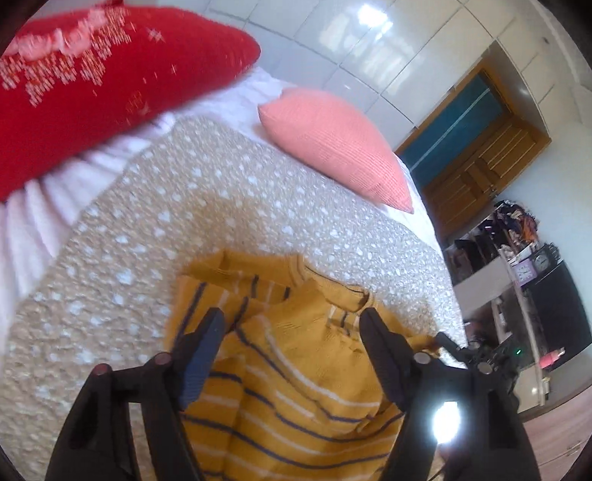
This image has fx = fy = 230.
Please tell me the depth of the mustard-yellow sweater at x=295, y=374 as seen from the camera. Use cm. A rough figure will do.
20
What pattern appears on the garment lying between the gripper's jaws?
Dark and light stripes
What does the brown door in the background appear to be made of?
The door appears to be made of wood.
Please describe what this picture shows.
A black gripper is positioned over a striped yellow garment on a speckled grey surface, with red and pink cushions, a wooden door and a cluttered desk area beyond.
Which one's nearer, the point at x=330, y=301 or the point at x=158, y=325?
point at x=158, y=325
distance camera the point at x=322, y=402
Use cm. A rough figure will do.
20
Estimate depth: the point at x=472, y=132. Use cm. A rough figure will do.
222
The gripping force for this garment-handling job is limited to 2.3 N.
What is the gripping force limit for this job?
2.3 N
